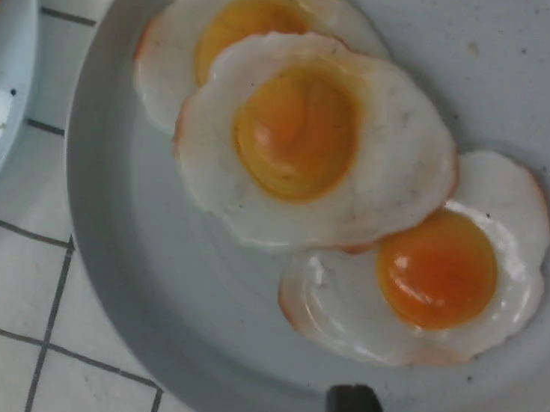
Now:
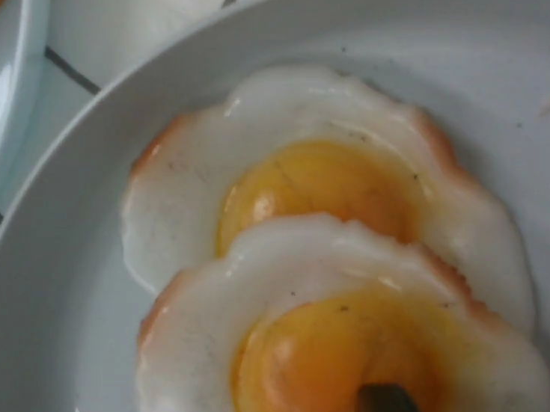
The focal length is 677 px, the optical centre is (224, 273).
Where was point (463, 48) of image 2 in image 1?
out of view
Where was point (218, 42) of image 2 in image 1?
out of view
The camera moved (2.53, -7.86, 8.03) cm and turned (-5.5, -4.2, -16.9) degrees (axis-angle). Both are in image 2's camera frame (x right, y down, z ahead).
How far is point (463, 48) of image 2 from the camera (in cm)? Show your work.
Match in image 1: out of view, so can't triangulate
Estimated depth ≈ 12.0 cm
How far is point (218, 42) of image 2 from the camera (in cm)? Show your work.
Match in image 1: out of view, so can't triangulate
Estimated depth ≈ 12.3 cm
